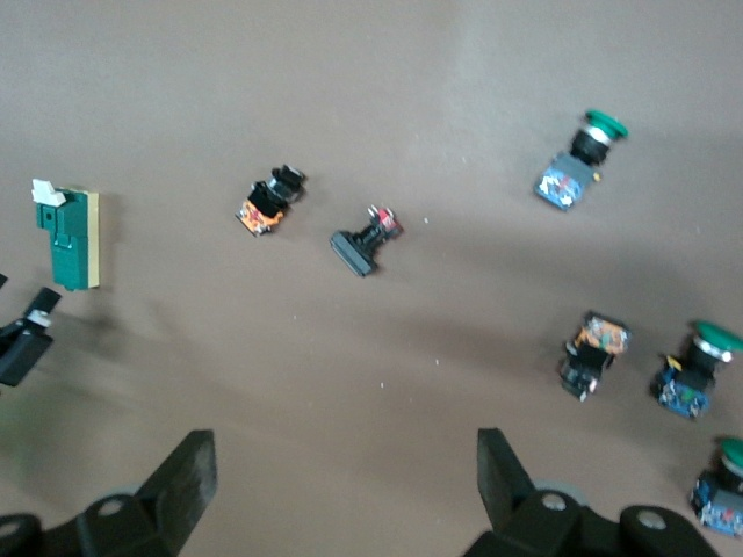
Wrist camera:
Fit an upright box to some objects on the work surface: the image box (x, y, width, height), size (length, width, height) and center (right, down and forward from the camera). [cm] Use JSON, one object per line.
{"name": "black orange toy robot", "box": [236, 165, 69, 72], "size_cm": [7.7, 3.9, 3.2], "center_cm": [-9.9, -8.2, 46.3]}

